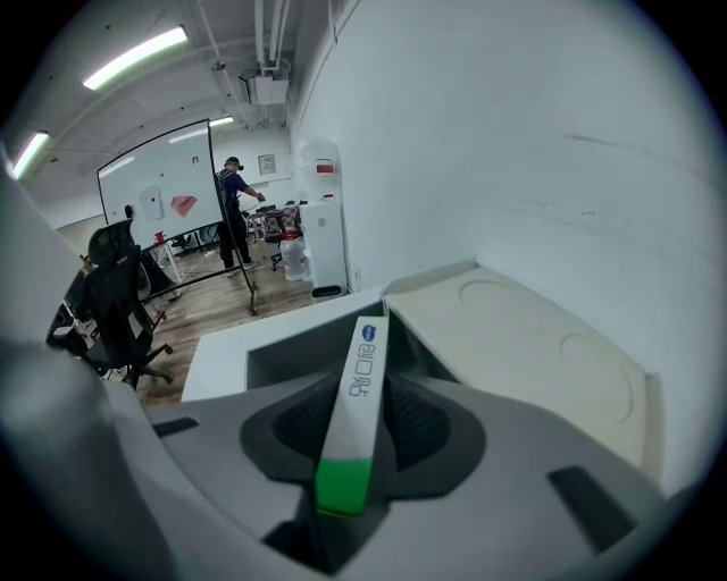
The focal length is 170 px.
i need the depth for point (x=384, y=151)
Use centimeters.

approximately 59.8 cm

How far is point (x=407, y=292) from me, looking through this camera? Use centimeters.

approximately 14.3 cm

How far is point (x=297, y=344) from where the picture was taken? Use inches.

approximately 4.8 in

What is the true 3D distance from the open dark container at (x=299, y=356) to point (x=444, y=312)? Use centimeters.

approximately 11.7 cm

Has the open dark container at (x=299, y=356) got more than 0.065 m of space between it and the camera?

yes

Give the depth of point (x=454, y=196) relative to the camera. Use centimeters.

approximately 39.6 cm

